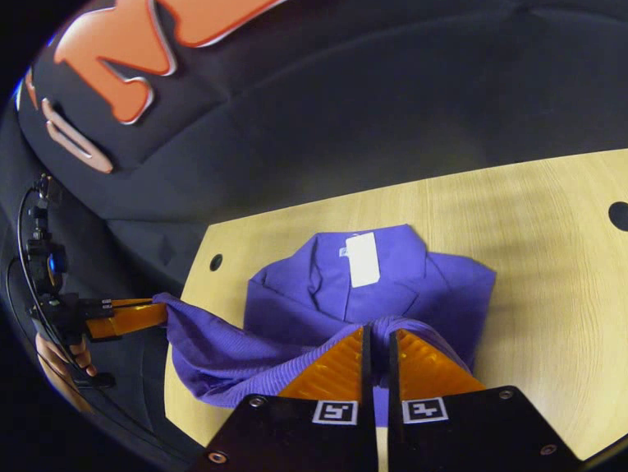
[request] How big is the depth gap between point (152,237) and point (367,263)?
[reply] 48.9 cm
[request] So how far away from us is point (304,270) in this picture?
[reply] 46.4 cm
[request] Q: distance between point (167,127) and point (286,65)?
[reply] 22.5 cm
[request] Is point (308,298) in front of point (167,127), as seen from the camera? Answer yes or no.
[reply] no
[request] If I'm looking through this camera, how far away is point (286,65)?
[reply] 21.2 cm
